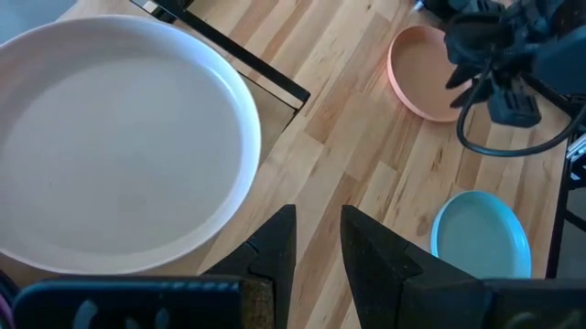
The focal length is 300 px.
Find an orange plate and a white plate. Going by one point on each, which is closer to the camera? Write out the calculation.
Orange plate: pixel (419, 68), depth ≈ 53.9 cm
White plate: pixel (131, 126), depth ≈ 22.7 cm
Comparison: 22.7 < 53.9
Closer to the camera: white plate
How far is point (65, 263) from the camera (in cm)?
17.2
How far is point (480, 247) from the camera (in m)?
0.479
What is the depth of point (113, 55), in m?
0.235
